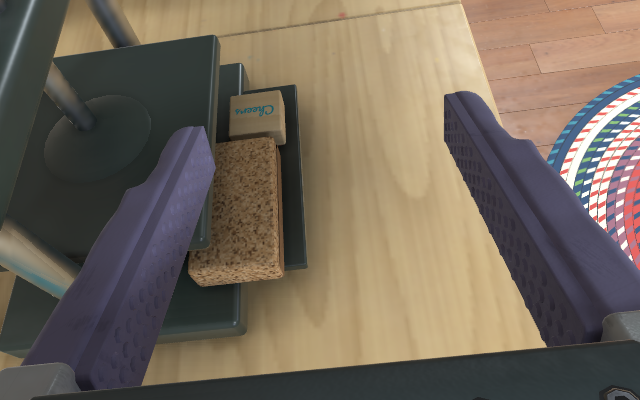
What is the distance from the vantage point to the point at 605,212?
1315mm

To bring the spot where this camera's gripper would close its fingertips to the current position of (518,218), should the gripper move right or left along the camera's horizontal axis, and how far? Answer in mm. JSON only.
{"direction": "right", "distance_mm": 39}

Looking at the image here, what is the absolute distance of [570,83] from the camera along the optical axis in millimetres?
1557

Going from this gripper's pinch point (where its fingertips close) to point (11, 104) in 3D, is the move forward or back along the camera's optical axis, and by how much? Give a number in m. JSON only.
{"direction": "forward", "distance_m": 0.067}

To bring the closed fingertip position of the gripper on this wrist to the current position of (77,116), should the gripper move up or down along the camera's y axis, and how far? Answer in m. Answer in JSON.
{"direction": "up", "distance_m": 0.033}

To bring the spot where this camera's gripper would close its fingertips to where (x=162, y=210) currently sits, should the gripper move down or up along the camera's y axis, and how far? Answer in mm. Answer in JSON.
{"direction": "down", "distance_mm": 26}

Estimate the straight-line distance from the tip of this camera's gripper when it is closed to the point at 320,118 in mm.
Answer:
300

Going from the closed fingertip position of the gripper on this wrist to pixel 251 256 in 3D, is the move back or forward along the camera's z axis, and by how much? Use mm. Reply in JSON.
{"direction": "forward", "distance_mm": 165}

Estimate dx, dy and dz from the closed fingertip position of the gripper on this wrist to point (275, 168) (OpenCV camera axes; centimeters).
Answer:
(-3.6, -0.1, 20.6)

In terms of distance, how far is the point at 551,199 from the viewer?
103 mm

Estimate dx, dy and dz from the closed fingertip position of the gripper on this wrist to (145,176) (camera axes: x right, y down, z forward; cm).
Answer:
(-12.0, 0.7, 16.5)

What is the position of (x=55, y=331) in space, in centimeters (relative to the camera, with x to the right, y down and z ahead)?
(-4.9, 2.4, 9.0)

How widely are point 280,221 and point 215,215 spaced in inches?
1.86

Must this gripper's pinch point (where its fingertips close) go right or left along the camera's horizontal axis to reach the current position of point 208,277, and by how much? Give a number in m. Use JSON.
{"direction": "left", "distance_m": 0.079}

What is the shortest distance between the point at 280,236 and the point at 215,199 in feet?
0.182

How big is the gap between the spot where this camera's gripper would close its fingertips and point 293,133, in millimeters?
255

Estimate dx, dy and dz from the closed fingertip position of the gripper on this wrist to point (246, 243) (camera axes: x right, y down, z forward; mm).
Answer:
(-52, 53, 170)

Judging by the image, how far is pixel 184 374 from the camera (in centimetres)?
35.5

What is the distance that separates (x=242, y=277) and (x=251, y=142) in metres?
0.107

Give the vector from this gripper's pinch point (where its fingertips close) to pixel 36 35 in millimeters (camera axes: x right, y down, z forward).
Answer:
(-153, -64, 93)
